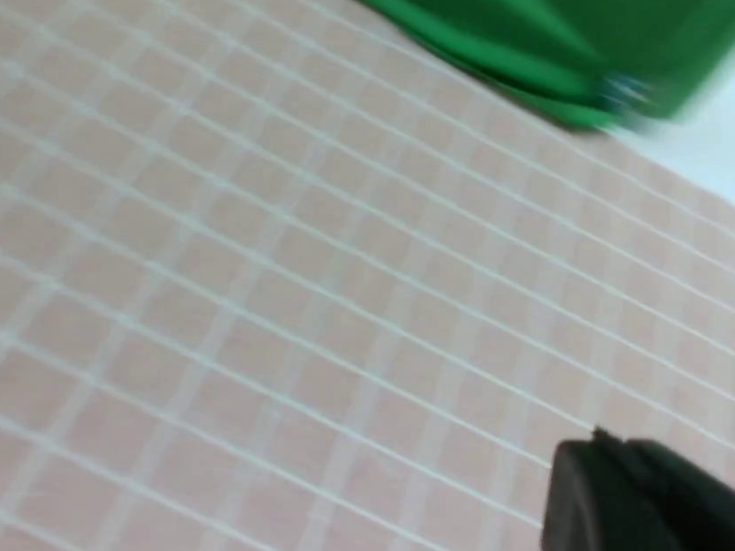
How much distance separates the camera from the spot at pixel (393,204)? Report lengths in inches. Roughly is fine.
21 inches
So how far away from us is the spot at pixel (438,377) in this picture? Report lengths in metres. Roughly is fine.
0.49 metres
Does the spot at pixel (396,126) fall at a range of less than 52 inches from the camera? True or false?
true
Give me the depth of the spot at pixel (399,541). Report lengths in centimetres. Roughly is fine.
42 centimetres
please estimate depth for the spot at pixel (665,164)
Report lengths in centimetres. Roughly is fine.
67 centimetres
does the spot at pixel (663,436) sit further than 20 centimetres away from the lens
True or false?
true
